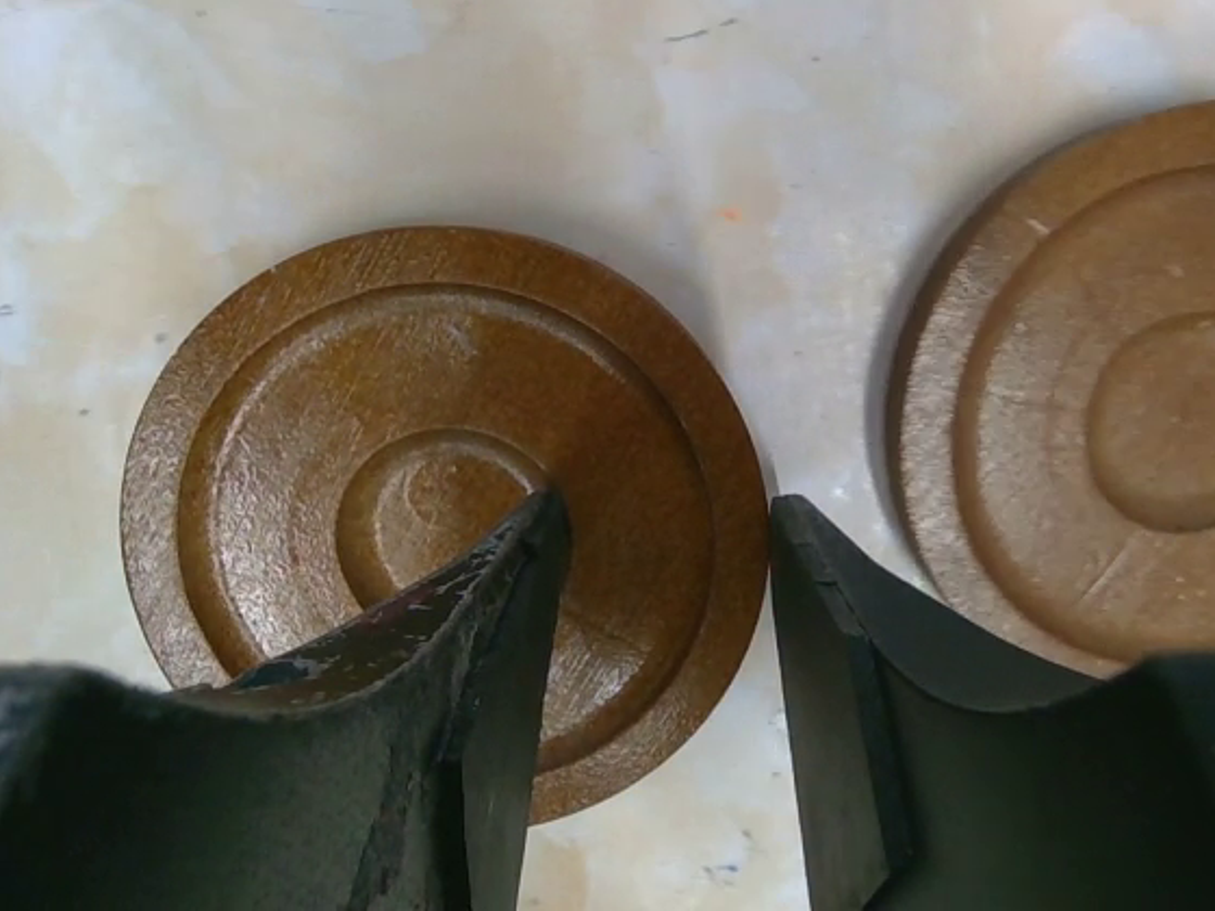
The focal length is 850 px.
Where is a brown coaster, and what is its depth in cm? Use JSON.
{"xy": [378, 395], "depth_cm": 14.1}
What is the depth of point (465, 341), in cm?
14.0
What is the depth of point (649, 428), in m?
0.145
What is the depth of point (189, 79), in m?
0.138
